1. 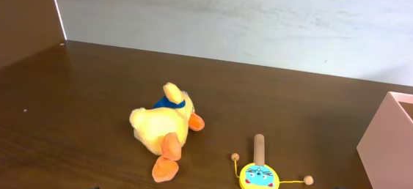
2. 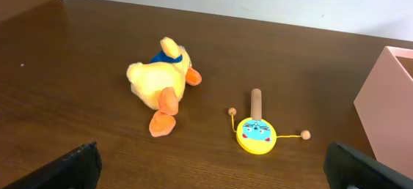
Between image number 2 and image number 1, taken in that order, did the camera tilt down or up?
up
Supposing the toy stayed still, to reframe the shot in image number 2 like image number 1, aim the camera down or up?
up
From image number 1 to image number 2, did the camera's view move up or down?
down
